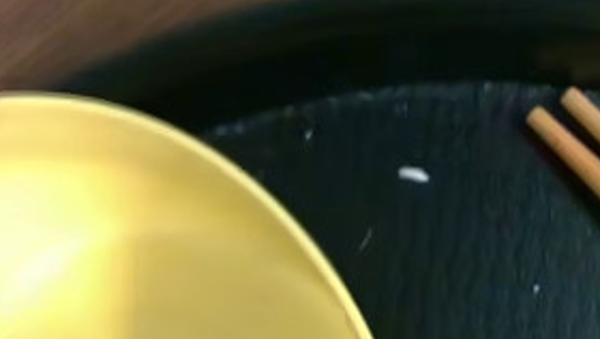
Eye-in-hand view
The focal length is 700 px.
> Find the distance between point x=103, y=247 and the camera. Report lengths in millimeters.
135 mm
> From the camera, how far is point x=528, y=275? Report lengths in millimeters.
143 mm
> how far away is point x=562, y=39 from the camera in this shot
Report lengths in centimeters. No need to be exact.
14 cm
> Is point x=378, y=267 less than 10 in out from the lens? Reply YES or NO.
YES
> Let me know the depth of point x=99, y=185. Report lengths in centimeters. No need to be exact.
13 cm
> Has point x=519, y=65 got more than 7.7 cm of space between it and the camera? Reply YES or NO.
YES
